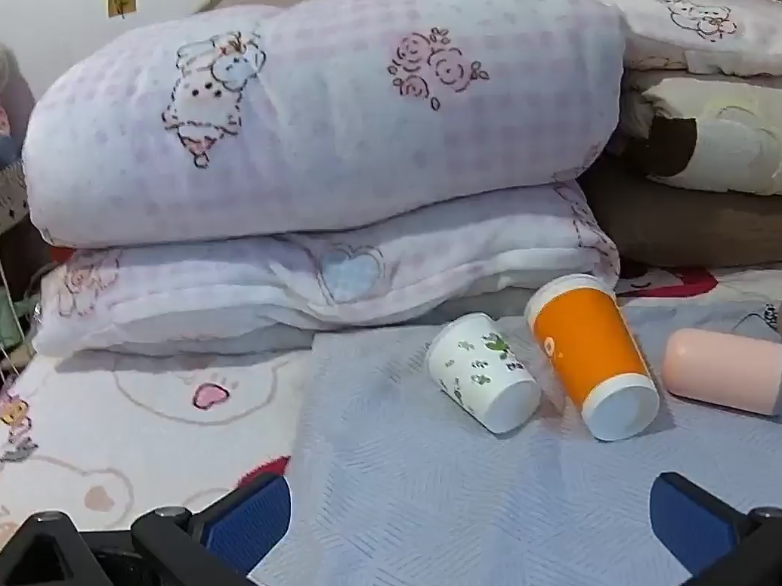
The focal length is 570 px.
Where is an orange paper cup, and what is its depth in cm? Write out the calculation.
Pixel: (576, 320)
Endpoints: (556, 374), (633, 339)
Apparent size = √((633 − 556)² + (374 − 339)²) = 85 px
True size ≈ 6.9 cm
Depth = focal length × true size ÷ apparent size = 570 × 6.9 ÷ 85 = 46.3 cm
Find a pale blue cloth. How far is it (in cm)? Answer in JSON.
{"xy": [425, 521], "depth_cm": 37.8}
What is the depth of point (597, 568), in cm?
33.6
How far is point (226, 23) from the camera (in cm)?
50.0
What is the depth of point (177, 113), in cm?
44.0
